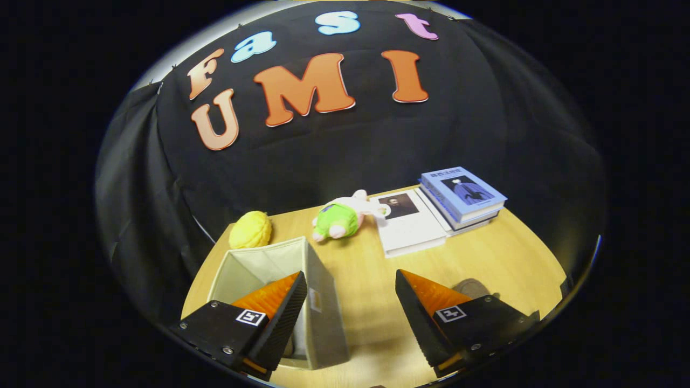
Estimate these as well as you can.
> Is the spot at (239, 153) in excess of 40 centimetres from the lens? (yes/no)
Yes
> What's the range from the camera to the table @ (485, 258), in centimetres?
Approximately 31.1 centimetres.
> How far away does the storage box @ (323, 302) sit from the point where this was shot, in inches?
Its depth is about 9.2 inches.
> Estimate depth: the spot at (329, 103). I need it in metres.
Roughly 0.578 metres.
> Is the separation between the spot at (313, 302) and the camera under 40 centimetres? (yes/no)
Yes
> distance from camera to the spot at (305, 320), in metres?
Roughly 0.148 metres.
